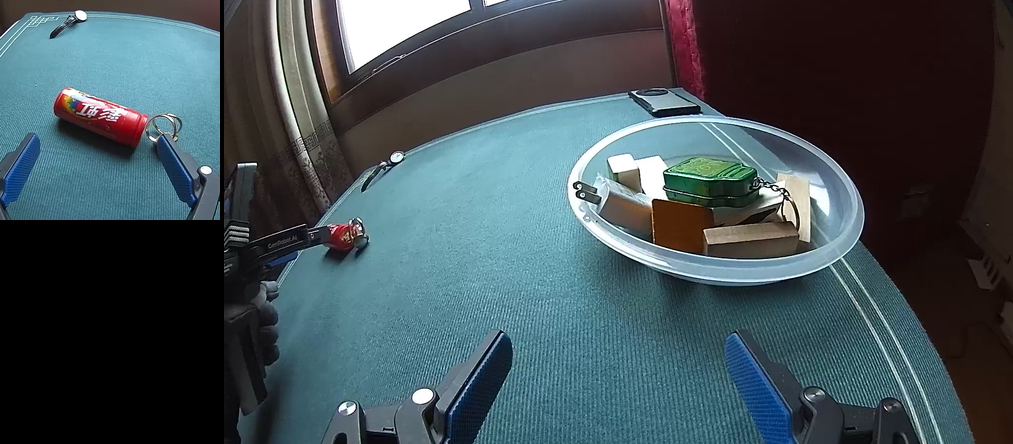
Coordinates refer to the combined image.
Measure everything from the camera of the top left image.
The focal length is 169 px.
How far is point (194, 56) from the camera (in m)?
0.281
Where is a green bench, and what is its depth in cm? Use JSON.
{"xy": [124, 55], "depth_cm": 26.9}
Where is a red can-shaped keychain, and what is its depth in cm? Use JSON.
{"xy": [99, 116], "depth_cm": 15.1}
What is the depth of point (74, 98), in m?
0.163
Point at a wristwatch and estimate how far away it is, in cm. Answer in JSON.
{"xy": [69, 23], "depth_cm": 33.0}
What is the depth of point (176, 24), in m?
0.397
